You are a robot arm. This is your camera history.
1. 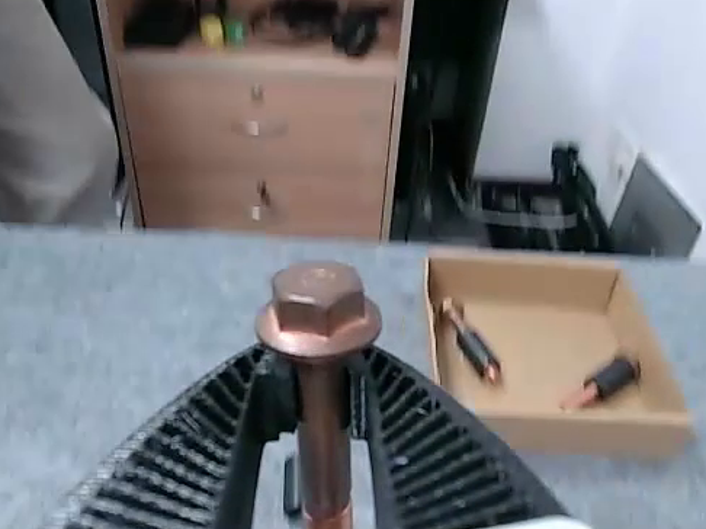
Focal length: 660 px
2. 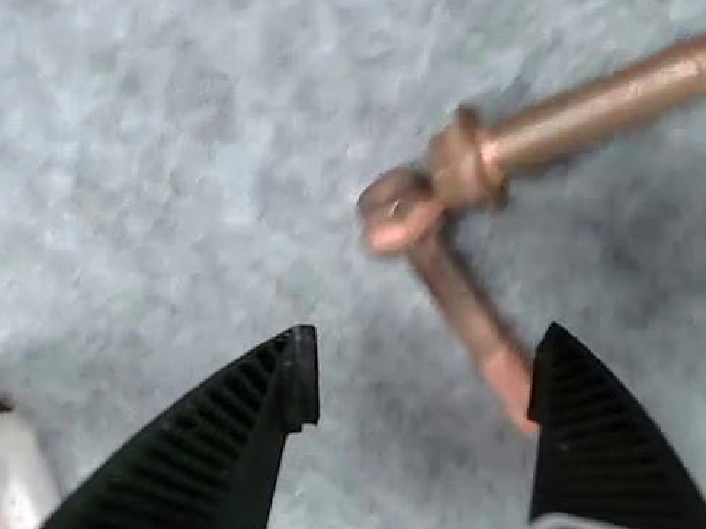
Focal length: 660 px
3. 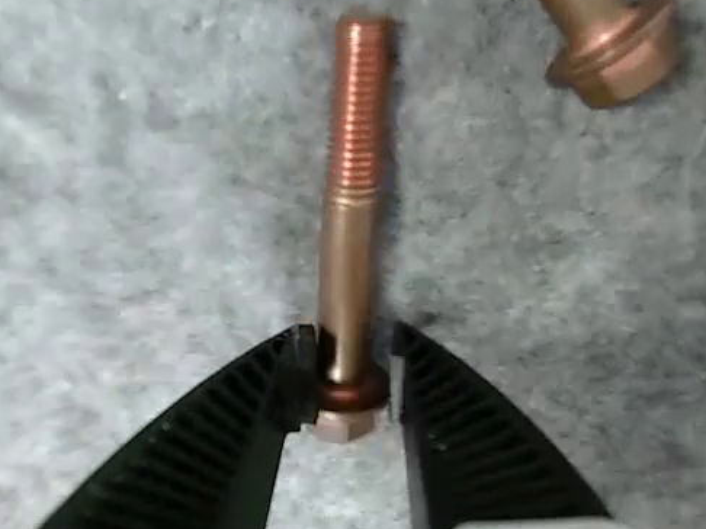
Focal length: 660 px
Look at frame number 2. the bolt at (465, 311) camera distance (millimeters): 150
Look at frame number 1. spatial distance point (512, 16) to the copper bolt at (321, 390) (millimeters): 1513
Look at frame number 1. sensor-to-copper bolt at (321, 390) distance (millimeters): 123
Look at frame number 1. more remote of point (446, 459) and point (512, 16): point (512, 16)
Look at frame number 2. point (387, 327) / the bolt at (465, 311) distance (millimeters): 23
